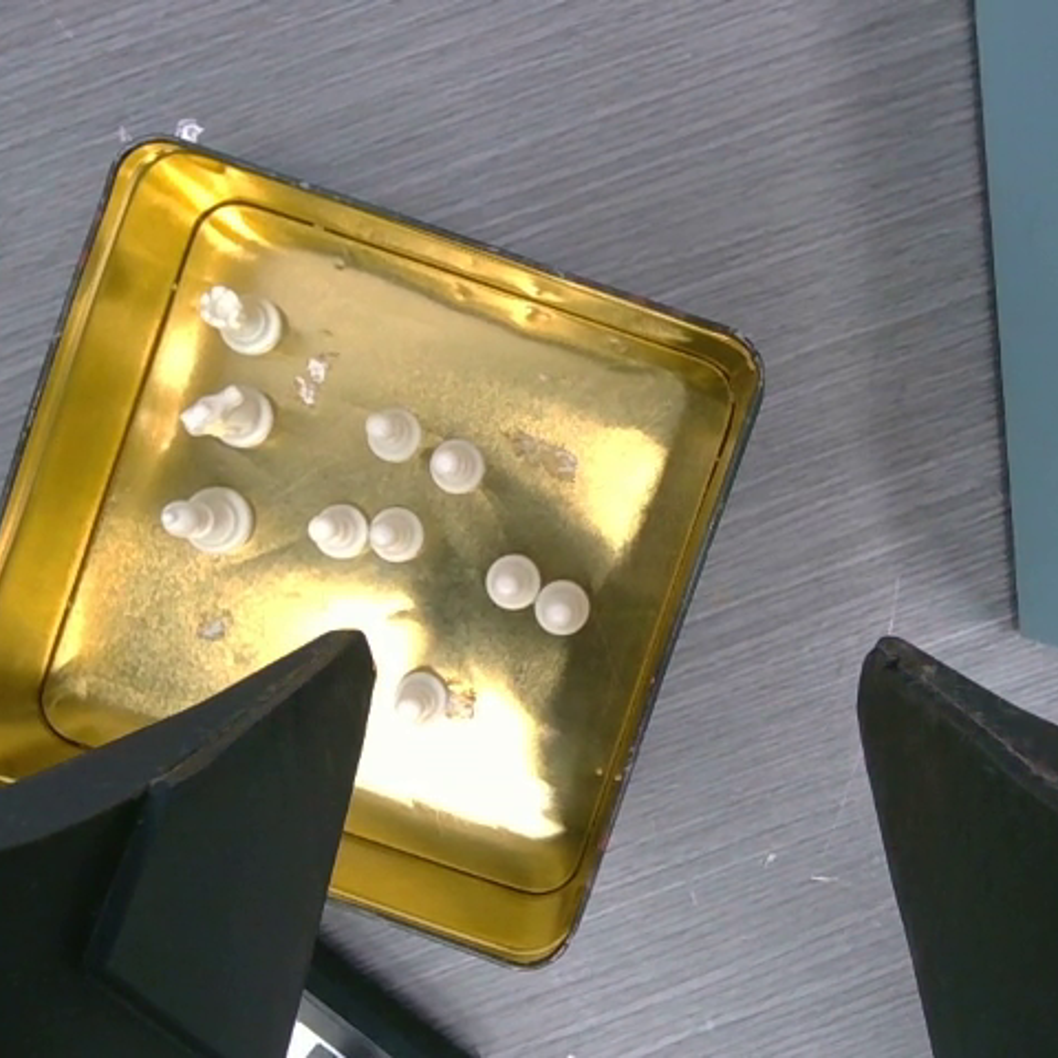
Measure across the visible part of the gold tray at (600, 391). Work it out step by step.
Actual span ≈ 17.6 cm
Edges: (22, 443), (662, 663)
Span in pixels = √((662 - 22)² + (663 - 443)²) = 677 px
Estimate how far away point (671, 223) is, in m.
0.289
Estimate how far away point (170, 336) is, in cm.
27.9
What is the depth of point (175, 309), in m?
0.279
